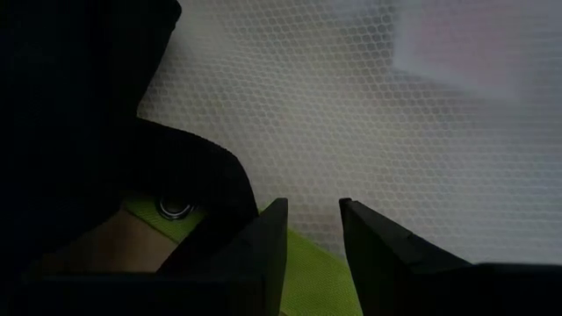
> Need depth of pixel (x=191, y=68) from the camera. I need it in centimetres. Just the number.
13.7
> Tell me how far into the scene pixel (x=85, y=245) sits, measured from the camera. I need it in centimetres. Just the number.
10.1
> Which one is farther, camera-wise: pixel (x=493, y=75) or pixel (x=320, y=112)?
pixel (x=493, y=75)
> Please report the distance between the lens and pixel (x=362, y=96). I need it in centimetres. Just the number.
14.8
